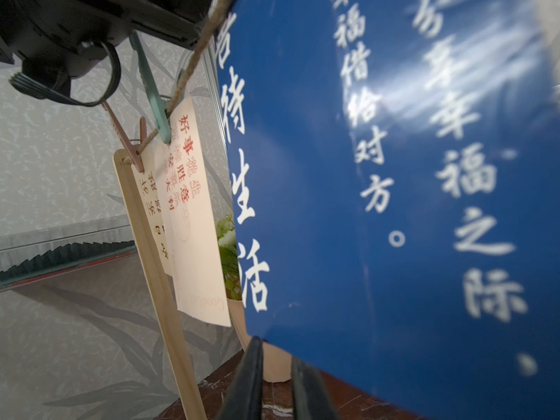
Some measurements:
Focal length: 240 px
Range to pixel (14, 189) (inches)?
16.4 inches
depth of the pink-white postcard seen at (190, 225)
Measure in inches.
7.2 inches
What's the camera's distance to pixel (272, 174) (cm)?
9.4 centimetres
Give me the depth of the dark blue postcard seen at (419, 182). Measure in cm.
5.7 centimetres
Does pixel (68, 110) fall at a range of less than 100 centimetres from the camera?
Yes
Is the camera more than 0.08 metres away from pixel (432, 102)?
No
